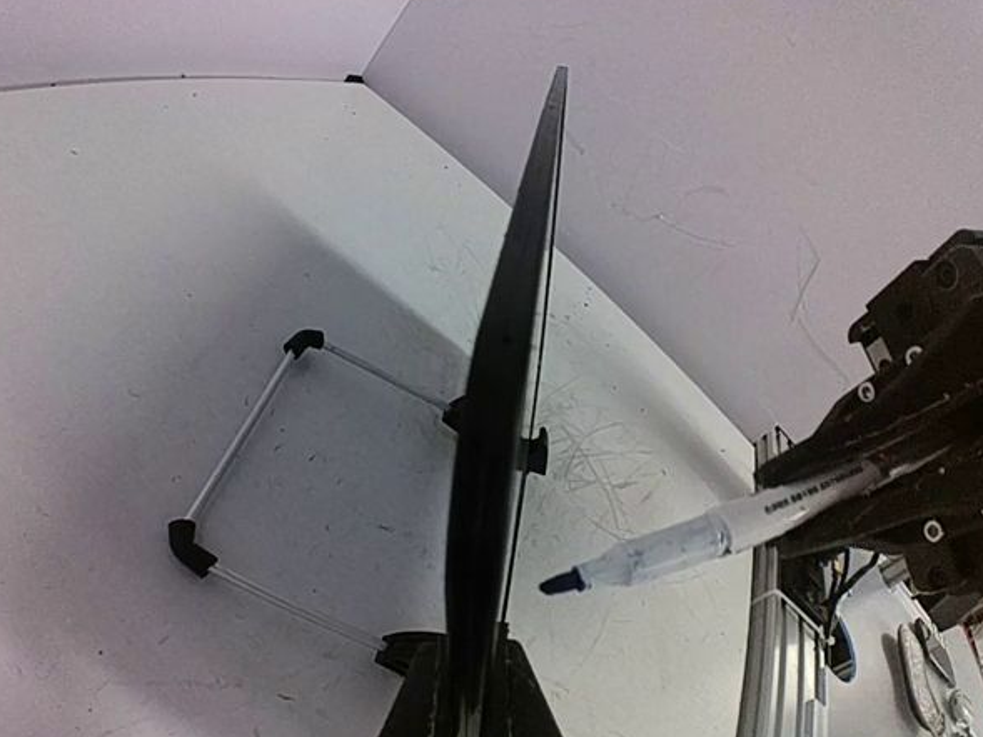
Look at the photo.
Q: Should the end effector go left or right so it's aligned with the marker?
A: Right, no doubt.
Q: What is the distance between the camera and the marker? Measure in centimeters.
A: It's roughly 9.4 centimetres from the lens.
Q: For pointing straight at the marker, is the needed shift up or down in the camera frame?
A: Move the hand up.
